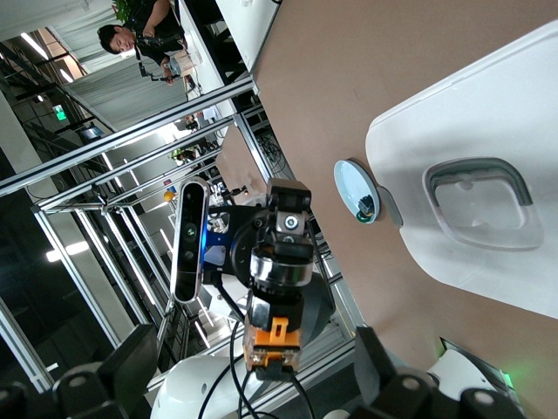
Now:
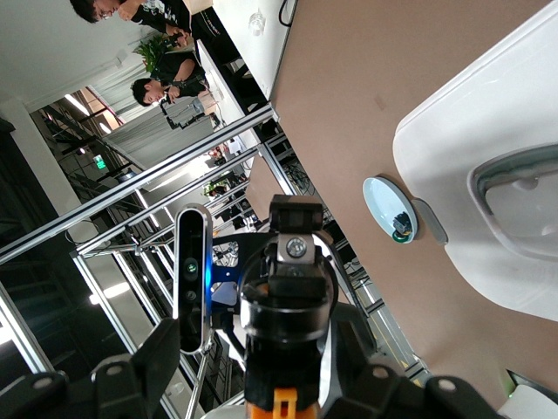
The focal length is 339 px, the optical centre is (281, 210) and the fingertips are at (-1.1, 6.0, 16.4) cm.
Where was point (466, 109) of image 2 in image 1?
[428, 119]
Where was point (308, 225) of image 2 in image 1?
[299, 206]
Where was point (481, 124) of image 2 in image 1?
[438, 133]
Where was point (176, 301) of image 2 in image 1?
[176, 259]
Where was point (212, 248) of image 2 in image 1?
[207, 216]
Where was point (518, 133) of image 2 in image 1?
[463, 145]
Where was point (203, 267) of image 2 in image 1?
[201, 232]
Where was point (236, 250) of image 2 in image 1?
[227, 220]
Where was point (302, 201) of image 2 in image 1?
[296, 187]
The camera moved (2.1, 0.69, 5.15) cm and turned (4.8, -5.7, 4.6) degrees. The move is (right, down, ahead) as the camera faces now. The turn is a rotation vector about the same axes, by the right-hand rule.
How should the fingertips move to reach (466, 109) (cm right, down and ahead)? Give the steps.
In image 1: (428, 119)
Lens distortion: small
Without the rotation = (428, 119) rotated by (-4.8, 5.7, -4.6) degrees = (459, 132)
Disparity in y = 132 - 109 = 23 px
Pixels from centre = 132 - 210 = -78 px
Depth = (focal length * move down - pixels from centre * move ahead) / disparity = (339 * 0.69 - (-78) * 5.15) / 23 = (233.91 - (-401.7)) / 23 = 635.61 / 23 = 27.6 cm
Right of the camera ≈ 15.2 cm
Down from the camera ≈ -8.4 cm
From the fingertips = (right, down, depth) - fingertips = (15.2, -8.4, 27.6) - (-1.1, 6.0, 16.4) = (16.3, -14.4, 11.2) cm
Between the fingers? no
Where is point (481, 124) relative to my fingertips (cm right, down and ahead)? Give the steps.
In image 1: (438, 133)
Lens distortion: small
Without the rotation = (438, 133) rotated by (-4.8, 5.7, -4.6) degrees = (472, 145)
Disparity in y = 145 - 124 = 21 px
Pixels from centre = 145 - 210 = -65 px
Depth = (focal length * move down - pixels from centre * move ahead) / disparity = (339 * 0.69 - (-65) * 5.15) / 21 = (233.91 - (-334.75)) / 21 = 568.66 / 21 = 27.1 cm
Right of the camera ≈ 16.2 cm
Down from the camera ≈ -7.0 cm
From the fingertips = (right, down, depth) - fingertips = (16.2, -7.0, 27.1) - (-1.1, 6.0, 16.4) = (17.3, -13.0, 10.7) cm
Between the fingers? no
